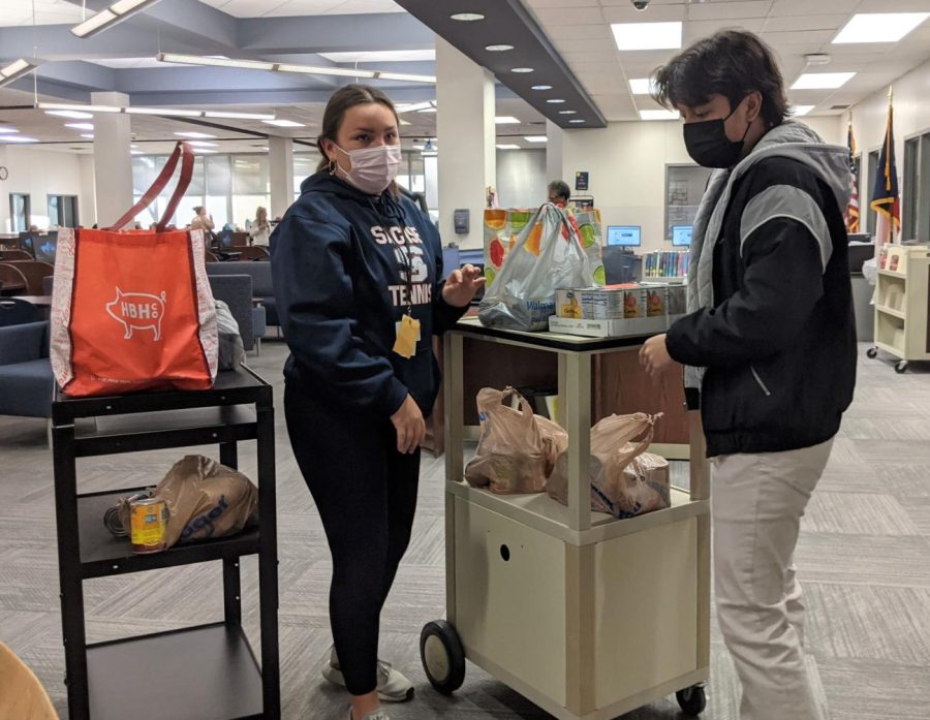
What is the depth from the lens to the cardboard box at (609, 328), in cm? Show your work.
Opposite edges: (548, 327), (668, 327)
Physical size across the view ≈ 22.2 cm
Size in pixels = 668 − 548 = 120 px
Focal length ≈ 960 px
Distance = focal length × physical size / size in pixels = 960 × 22.2 / 120 = 177.6 cm
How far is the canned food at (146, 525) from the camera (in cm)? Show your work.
Opposite edges: (148, 497), (148, 553)
Physical size across the view ≈ 10.2 cm
Size in pixels = 553 − 497 = 56 px
Distance = focal length × physical size / size in pixels = 960 × 10.2 / 56 = 174.9 cm
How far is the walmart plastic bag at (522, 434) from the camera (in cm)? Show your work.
Opposite edges: (510, 387), (510, 494)
Physical size across the view ≈ 22.8 cm
Size in pixels = 494 − 387 = 107 px
Distance = focal length × physical size / size in pixels = 960 × 22.8 / 107 = 204.6 cm
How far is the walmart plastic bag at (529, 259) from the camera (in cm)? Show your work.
Opposite edges: (566, 213), (484, 327)
Physical size across the view ≈ 27.2 cm
Size in pixels = √((566 − 484)² + (327 − 213)²) = 140 px
Distance = focal length × physical size / size in pixels = 960 × 27.2 / 140 = 186.5 cm
